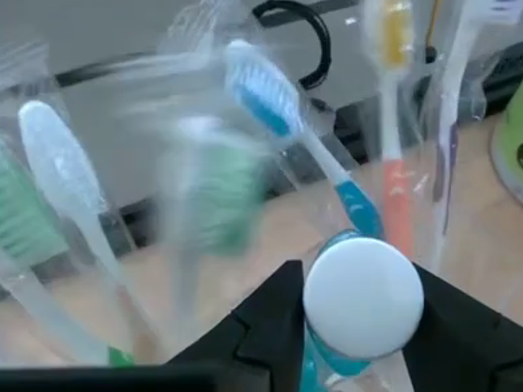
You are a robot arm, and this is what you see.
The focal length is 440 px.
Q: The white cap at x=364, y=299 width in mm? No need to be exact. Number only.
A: 23
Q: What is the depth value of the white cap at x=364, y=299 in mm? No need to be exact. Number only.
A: 84
